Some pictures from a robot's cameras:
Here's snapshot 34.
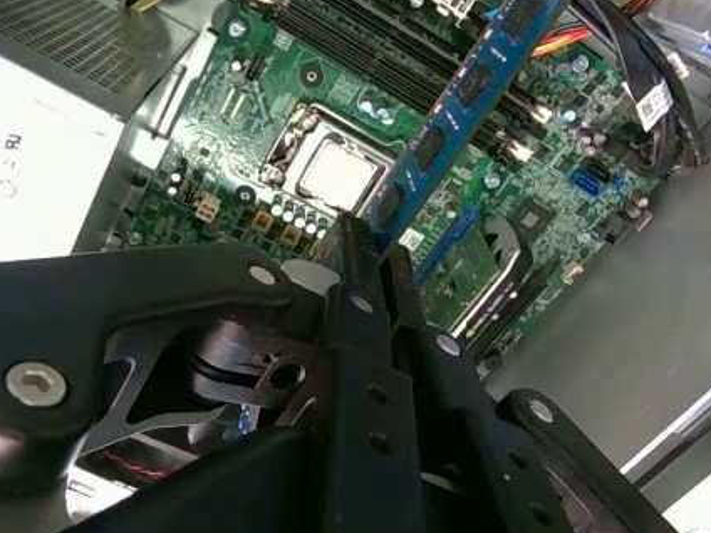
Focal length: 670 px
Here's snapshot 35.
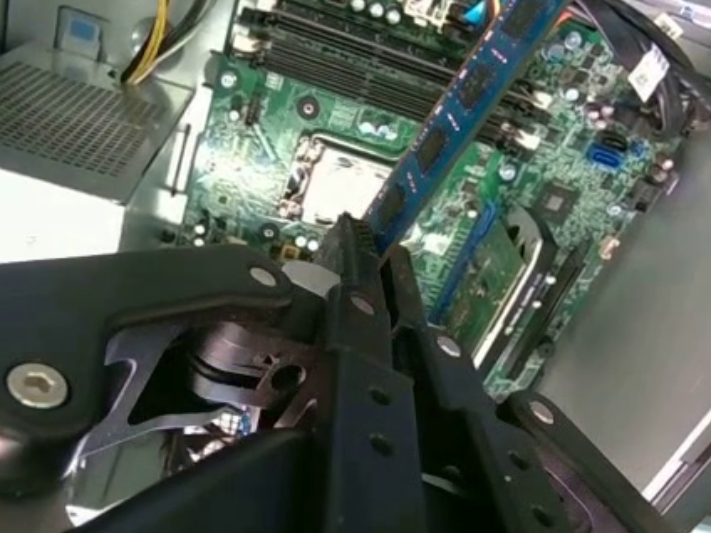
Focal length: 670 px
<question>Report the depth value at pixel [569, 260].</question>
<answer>approx. 39.2 centimeters</answer>
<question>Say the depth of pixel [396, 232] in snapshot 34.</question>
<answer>approx. 15.8 centimeters</answer>
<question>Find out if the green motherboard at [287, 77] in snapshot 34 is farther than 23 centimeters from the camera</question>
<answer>yes</answer>
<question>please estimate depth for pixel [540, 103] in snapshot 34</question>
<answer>approx. 33.5 centimeters</answer>
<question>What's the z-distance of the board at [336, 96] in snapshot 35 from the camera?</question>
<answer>approx. 34.5 centimeters</answer>
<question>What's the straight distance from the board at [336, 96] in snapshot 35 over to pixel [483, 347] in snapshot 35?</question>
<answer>approx. 14.8 centimeters</answer>
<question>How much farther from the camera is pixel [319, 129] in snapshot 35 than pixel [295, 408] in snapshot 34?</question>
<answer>25.0 centimeters</answer>
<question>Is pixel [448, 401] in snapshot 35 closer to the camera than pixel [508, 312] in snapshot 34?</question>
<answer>yes</answer>
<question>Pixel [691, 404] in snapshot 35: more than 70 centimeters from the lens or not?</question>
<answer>no</answer>
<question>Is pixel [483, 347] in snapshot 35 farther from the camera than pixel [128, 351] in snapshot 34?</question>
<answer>yes</answer>
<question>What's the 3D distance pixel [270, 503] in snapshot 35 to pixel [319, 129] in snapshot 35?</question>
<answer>approx. 29.6 centimeters</answer>
